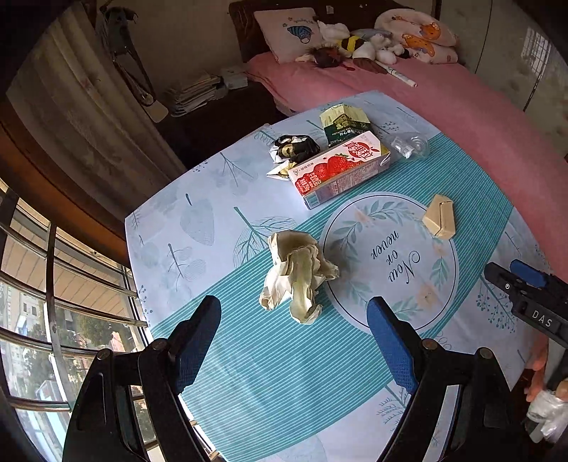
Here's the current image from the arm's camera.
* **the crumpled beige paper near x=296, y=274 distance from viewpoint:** 191 mm
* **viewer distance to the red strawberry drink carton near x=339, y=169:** 262 mm
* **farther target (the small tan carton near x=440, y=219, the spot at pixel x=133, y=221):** the spot at pixel x=133, y=221
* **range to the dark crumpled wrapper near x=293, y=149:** 287 mm
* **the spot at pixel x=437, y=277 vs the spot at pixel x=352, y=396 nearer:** the spot at pixel x=352, y=396
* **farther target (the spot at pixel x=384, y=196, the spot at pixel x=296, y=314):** the spot at pixel x=384, y=196
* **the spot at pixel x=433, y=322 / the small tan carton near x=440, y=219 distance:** 139 mm
